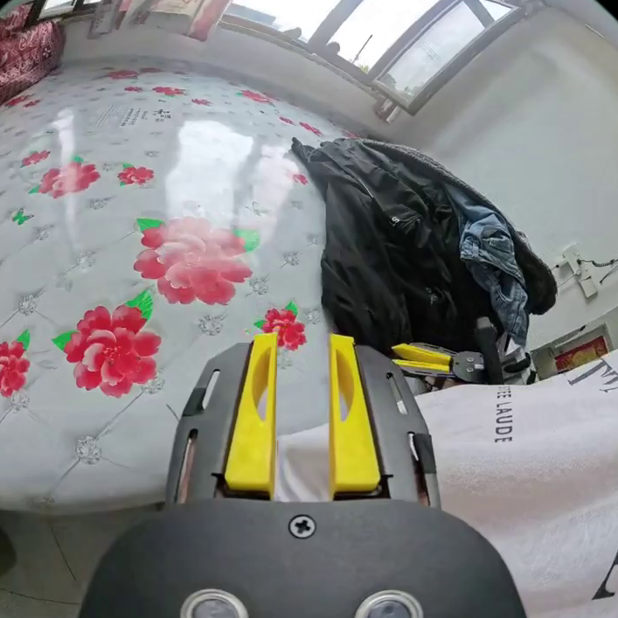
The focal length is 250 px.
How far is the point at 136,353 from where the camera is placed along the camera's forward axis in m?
0.229

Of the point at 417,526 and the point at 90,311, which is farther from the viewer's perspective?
the point at 90,311

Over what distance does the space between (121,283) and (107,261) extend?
4.6 cm

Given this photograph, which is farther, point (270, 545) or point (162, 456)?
point (162, 456)

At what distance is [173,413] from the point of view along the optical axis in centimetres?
21.6

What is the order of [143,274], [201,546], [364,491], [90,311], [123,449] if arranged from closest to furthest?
[201,546] → [364,491] → [123,449] → [90,311] → [143,274]

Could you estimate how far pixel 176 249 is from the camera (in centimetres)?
32.7

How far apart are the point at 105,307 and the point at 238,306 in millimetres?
173

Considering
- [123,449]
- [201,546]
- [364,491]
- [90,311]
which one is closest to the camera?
[201,546]

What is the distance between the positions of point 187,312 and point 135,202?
24.1 centimetres

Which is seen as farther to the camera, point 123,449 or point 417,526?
point 123,449

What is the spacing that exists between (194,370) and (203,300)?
9.6cm

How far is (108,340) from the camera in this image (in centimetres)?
21.8

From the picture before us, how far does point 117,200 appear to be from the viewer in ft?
1.054

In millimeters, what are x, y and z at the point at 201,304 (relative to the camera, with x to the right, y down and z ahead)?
(-139, -8, 303)

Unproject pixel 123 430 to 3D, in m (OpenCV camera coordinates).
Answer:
(-0.182, 0.113, 0.180)

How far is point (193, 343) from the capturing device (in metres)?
0.271

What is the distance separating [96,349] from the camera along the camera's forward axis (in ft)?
0.675

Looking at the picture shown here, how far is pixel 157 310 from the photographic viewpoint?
26.7cm

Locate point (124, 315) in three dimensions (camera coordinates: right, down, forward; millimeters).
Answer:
(-216, 3, 242)

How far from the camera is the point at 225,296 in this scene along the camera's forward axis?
0.328 m

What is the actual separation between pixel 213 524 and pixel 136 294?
30.3cm
